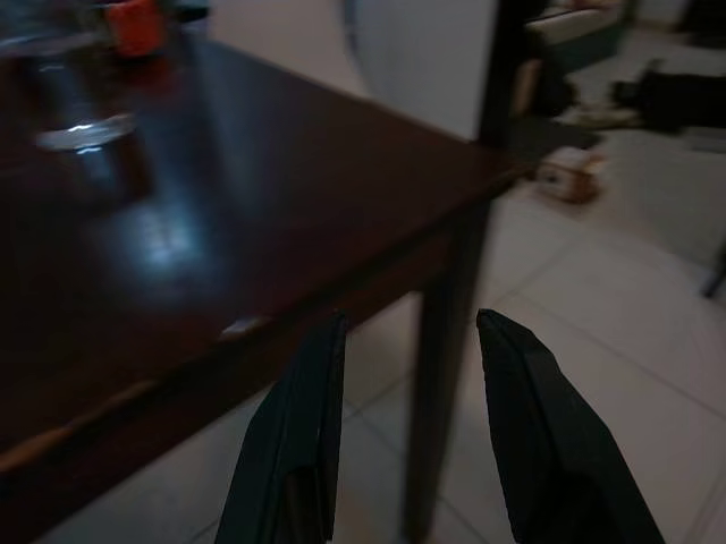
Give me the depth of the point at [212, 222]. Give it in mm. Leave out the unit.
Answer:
279
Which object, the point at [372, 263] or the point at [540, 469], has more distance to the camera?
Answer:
point at [372, 263]
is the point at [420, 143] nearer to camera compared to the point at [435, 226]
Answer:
no
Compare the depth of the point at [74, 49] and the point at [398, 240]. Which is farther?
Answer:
point at [74, 49]
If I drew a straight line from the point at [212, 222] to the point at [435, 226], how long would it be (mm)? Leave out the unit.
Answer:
136
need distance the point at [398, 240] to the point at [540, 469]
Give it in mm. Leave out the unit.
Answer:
200
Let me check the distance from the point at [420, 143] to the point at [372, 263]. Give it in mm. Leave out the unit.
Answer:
148
